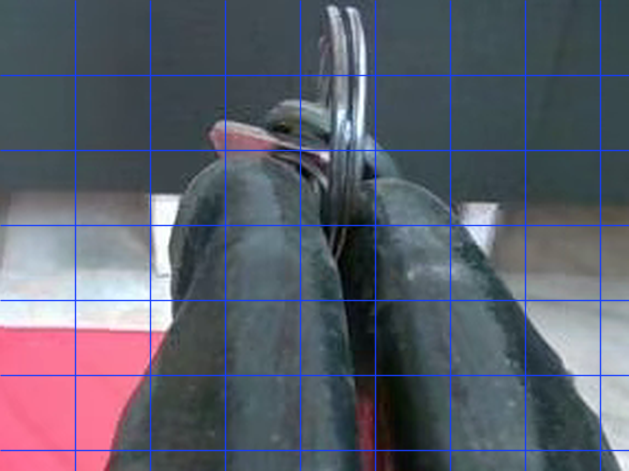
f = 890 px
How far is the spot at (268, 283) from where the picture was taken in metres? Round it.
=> Approx. 0.06 m.
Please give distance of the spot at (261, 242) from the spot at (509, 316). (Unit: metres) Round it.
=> Approx. 0.02 m.
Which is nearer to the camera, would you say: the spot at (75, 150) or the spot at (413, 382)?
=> The spot at (413, 382).
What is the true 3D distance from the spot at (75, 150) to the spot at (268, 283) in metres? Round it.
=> Approx. 0.94 m.
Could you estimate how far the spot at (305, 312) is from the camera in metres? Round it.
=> Approx. 0.06 m.
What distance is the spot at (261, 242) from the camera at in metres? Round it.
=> Approx. 0.07 m.
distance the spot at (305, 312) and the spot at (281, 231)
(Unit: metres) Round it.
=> Approx. 0.01 m.
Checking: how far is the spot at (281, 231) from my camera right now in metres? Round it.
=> Approx. 0.07 m.
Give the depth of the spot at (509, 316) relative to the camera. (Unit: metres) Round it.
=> Approx. 0.07 m.
